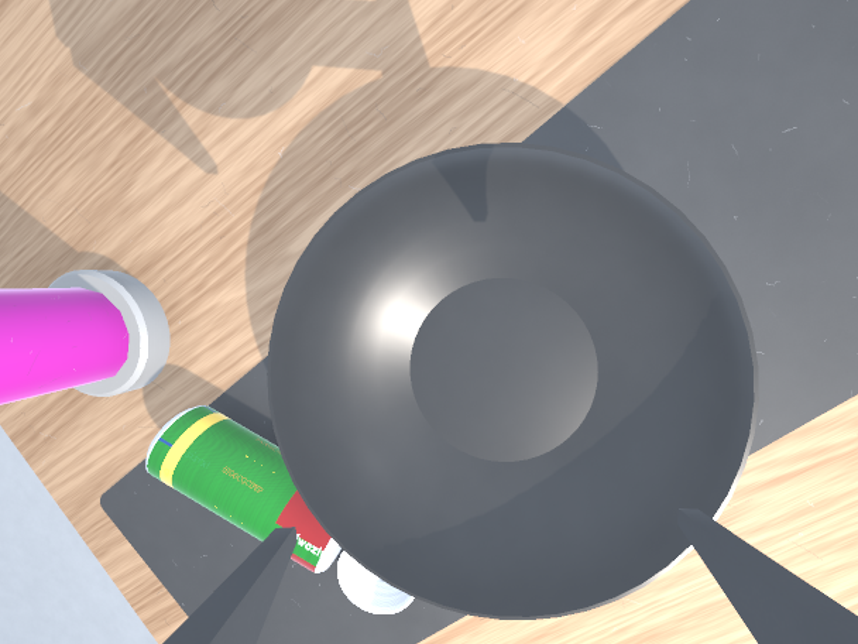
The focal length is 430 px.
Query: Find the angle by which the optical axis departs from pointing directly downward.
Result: 14°
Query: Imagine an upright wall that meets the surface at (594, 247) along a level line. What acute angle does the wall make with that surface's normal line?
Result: 37°
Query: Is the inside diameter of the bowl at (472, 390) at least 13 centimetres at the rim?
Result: Yes
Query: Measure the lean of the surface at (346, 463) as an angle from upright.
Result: 36°
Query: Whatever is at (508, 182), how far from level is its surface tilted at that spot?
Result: 56°
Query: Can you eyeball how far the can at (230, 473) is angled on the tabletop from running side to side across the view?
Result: 27°
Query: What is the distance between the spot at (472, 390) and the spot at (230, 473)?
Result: 16 centimetres
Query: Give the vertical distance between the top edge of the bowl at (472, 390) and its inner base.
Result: 7 centimetres
